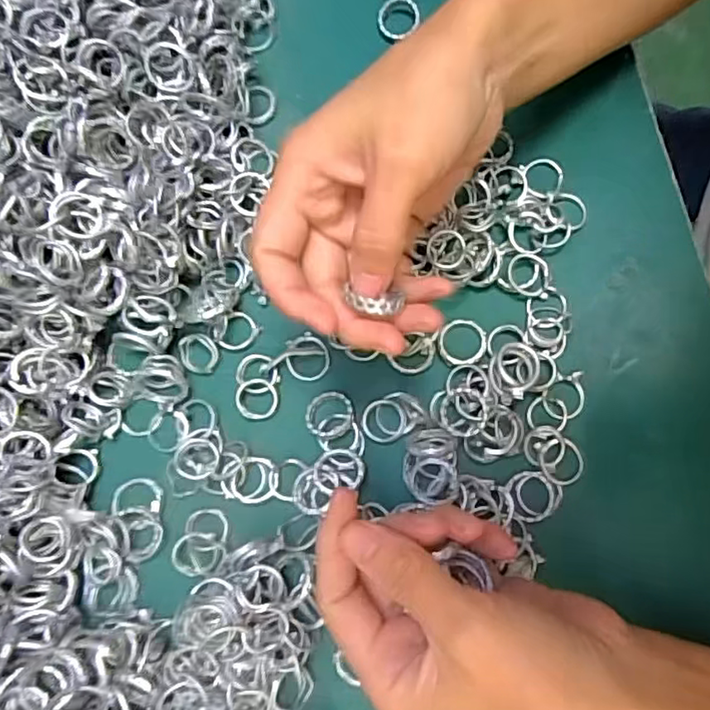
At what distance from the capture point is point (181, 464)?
1.014ft

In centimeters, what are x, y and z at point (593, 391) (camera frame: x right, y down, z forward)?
(11.9, 1.8, 27.8)

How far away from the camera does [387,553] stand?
201 millimetres

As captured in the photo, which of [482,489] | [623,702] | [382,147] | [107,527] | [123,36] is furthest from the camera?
[123,36]

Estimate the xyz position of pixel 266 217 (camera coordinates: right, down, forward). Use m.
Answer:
(-0.028, -0.048, 0.225)

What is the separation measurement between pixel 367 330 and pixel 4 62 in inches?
9.03

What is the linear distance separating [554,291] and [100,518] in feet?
0.802

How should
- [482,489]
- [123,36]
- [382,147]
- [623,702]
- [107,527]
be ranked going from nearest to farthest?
[623,702]
[382,147]
[482,489]
[107,527]
[123,36]

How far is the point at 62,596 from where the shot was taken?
300 millimetres

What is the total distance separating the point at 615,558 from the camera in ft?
0.860

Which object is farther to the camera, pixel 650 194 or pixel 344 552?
pixel 650 194

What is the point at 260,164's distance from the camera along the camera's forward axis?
0.347 meters

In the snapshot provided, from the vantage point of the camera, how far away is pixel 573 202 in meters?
0.302

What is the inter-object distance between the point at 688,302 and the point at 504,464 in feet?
0.413

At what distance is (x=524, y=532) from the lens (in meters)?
0.271

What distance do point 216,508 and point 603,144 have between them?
0.897ft

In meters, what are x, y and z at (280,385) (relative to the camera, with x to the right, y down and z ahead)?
(-0.033, 0.016, 0.314)

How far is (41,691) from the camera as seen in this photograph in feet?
0.861

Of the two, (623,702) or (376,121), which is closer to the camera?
(623,702)

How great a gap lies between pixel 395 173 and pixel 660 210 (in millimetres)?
172

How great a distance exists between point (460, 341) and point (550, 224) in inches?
3.05

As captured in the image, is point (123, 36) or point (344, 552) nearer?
point (344, 552)

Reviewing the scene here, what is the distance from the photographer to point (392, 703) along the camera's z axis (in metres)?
0.192
